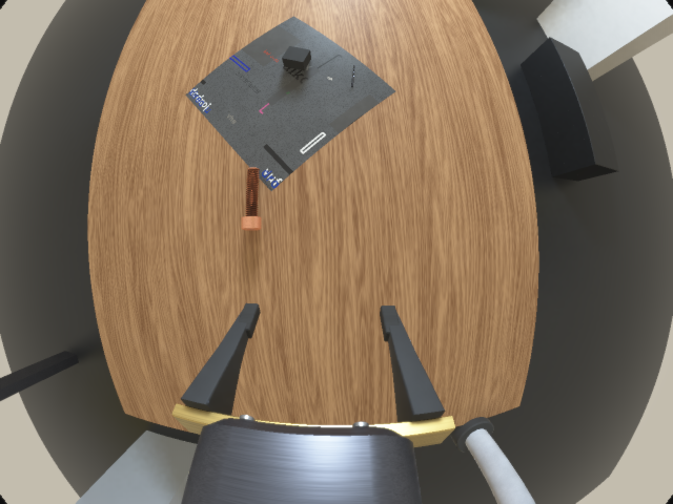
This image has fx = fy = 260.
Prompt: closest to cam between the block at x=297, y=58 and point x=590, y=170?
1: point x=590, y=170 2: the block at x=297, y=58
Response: 2: the block at x=297, y=58

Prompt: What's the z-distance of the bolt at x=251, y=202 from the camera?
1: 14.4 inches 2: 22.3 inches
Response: 1: 14.4 inches

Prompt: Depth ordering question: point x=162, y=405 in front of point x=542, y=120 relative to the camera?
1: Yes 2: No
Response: 1: Yes

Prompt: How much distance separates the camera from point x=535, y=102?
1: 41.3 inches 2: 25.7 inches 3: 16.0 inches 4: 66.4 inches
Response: 1: 41.3 inches

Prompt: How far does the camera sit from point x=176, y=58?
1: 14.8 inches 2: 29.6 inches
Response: 1: 14.8 inches

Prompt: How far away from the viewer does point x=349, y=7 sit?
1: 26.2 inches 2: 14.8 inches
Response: 2: 14.8 inches

